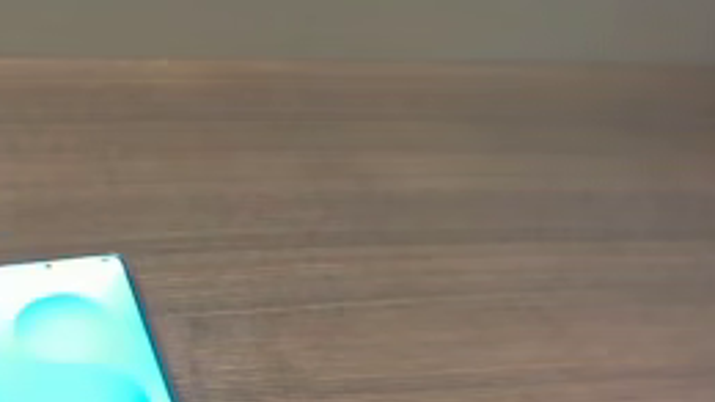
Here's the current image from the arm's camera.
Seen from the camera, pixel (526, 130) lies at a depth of 60.4 centimeters.
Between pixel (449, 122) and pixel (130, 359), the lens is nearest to pixel (130, 359).
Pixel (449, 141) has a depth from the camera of 56.9 centimeters.
